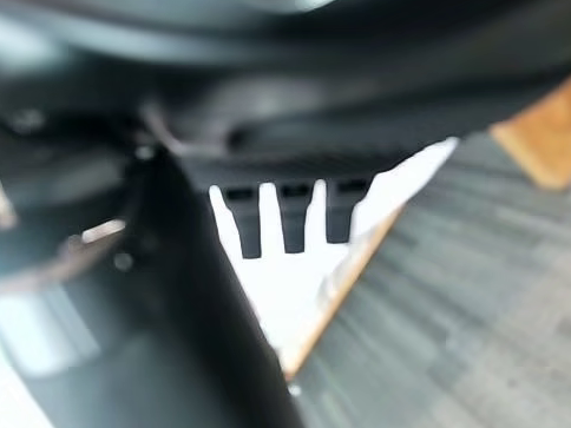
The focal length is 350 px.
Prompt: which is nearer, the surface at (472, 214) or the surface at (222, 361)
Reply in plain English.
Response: The surface at (222, 361) is in front.

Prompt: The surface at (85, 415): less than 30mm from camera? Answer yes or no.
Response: No.

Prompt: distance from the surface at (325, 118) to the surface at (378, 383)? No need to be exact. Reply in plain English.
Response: approx 909mm

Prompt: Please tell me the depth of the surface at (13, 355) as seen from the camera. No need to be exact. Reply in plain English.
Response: About 62mm from the camera.

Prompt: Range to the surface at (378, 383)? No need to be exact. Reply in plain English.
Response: That's 843mm.

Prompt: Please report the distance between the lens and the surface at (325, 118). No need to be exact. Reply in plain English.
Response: It's 64mm away.

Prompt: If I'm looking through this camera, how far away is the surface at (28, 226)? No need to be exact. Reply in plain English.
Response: Looks like 62mm.

